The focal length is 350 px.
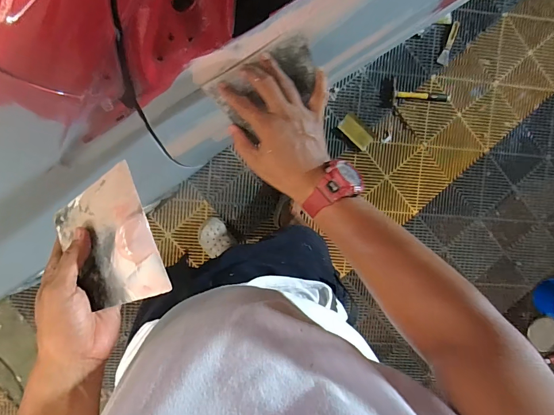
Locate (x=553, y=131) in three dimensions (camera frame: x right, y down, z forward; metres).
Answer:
(1.157, -0.318, 1.479)

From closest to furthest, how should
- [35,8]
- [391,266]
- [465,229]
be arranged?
[35,8] < [391,266] < [465,229]

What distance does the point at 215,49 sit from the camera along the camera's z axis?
0.430 meters

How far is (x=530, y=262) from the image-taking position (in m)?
1.498

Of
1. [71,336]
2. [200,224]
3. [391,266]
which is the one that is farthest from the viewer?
[200,224]

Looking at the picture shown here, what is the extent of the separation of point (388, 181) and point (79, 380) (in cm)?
133.0

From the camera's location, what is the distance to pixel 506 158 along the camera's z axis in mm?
1487

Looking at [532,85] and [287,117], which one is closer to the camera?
[287,117]

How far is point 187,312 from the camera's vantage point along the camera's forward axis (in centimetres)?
40.9

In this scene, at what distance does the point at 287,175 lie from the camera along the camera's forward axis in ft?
1.412

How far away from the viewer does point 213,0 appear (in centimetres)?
36.6

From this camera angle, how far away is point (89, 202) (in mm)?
381

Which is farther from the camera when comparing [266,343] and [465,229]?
[465,229]

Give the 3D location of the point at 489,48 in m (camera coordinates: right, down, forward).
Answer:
(0.860, -0.644, 1.423)

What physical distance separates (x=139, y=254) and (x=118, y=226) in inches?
1.56

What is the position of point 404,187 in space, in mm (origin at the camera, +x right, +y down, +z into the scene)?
(529, -84, 1467)

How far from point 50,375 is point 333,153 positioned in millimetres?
1192

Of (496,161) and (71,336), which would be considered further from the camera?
(496,161)

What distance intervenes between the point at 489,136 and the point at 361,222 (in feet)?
4.472

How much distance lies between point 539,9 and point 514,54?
0.185 meters

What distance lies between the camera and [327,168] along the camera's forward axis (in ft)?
1.396

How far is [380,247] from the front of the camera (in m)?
0.396

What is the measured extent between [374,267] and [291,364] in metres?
0.146
